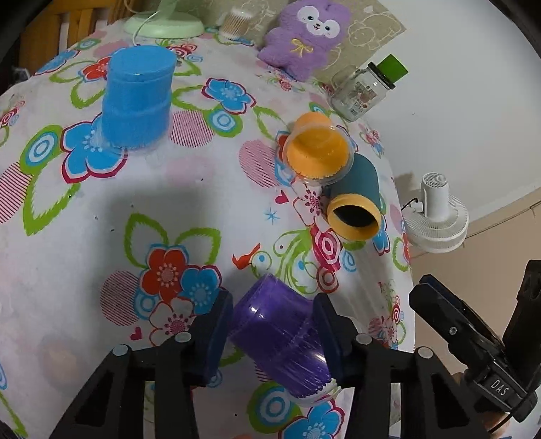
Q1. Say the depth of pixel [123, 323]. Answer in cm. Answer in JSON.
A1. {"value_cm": 11}

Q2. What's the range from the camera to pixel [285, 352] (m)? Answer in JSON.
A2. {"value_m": 0.11}

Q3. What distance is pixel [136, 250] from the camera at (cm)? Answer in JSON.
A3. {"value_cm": 13}

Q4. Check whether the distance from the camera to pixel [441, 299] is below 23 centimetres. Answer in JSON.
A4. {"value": true}

